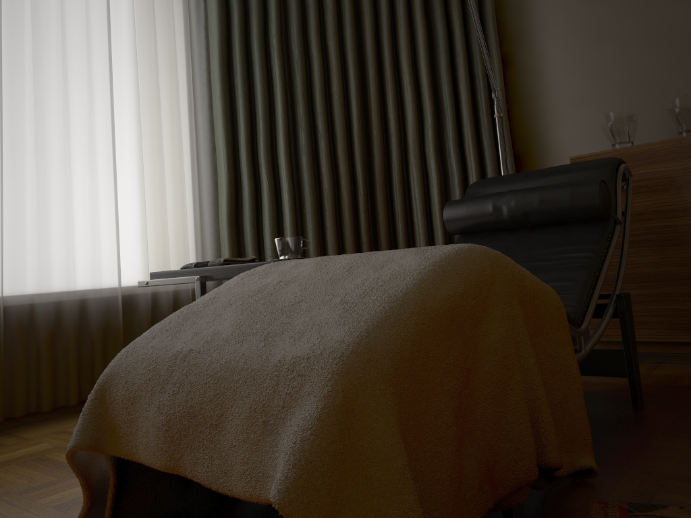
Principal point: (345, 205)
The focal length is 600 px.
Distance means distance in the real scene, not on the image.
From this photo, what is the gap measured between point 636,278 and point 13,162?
2.52m

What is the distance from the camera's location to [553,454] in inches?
42.8

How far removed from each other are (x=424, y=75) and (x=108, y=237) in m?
1.73

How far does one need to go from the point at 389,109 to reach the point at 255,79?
70 cm

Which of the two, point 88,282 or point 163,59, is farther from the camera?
point 163,59

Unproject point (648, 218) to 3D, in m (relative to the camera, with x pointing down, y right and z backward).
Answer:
(0.06, 1.25, -2.46)

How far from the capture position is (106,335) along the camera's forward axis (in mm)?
2445

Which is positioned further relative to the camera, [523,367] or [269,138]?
[269,138]

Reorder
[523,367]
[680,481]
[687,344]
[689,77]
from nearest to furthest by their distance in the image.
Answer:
1. [523,367]
2. [680,481]
3. [687,344]
4. [689,77]

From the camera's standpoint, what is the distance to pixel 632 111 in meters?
2.92

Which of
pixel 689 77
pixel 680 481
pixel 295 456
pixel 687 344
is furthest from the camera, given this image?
pixel 689 77

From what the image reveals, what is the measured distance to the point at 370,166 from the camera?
3081 millimetres

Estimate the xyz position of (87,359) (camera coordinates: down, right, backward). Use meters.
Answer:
(0.62, -1.04, -2.40)

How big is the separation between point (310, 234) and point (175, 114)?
863 millimetres

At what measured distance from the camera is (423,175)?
3131 millimetres

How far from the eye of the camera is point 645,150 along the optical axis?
2.47m

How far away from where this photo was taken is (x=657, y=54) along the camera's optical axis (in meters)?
2.86

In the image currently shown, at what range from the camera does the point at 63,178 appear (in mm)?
2391

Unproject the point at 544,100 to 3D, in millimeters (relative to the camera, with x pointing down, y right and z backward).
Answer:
(-561, 1066, -3198)

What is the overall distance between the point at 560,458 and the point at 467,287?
37cm

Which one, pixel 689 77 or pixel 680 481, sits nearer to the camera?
pixel 680 481

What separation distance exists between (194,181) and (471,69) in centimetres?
155

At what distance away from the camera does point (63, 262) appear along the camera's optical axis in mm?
2358
